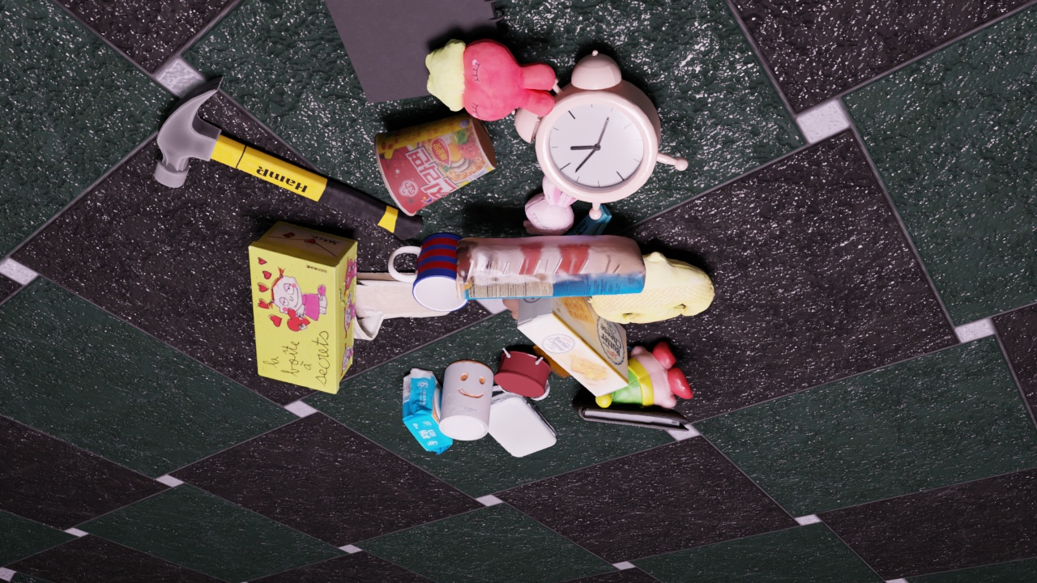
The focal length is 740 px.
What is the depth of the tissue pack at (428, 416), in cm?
126.4
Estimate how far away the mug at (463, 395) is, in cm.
121.5
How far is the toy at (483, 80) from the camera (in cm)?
75.0
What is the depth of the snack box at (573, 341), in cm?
105.1
